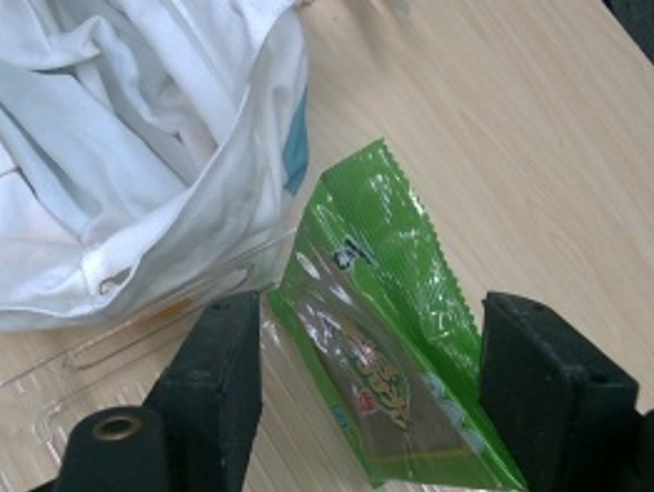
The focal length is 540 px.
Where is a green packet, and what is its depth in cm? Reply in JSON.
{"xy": [365, 300], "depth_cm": 16.8}
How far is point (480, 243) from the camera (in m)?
0.335
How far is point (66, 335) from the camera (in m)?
0.273
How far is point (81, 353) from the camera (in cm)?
27.3
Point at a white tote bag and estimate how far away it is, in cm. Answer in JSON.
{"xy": [56, 156], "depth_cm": 27.1}
